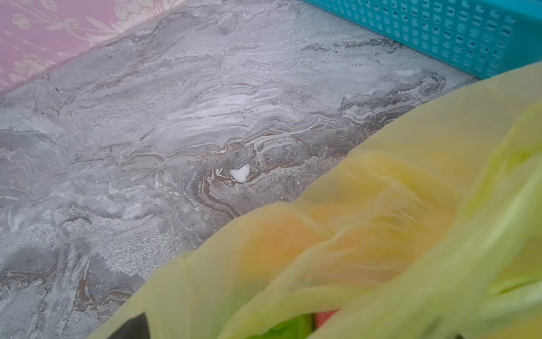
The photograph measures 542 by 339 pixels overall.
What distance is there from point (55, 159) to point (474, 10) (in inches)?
19.39

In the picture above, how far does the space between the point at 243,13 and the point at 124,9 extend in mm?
218

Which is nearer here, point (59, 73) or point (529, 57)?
point (529, 57)

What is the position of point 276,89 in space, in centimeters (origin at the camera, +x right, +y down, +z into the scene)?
(0.7, -8.7, 34.6)

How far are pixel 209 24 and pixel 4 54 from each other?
36.1cm

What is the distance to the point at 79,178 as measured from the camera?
38.4 centimetres

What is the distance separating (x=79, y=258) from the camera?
33.3 centimetres

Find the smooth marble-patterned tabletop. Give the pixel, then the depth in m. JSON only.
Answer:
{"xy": [138, 109], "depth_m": 0.403}

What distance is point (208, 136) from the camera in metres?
0.347

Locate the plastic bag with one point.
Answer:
[368, 200]

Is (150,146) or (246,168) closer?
(246,168)

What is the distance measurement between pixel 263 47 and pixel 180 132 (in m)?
0.146

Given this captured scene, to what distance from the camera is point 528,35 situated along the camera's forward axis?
0.642ft

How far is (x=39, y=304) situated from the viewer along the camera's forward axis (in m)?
0.324

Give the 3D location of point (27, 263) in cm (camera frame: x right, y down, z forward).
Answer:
(-27.6, 9.9, 35.3)

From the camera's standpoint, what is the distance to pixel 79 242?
13.46 inches

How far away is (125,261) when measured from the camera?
31.4 centimetres

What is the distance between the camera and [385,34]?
1.035 feet

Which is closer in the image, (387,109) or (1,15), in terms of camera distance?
(387,109)
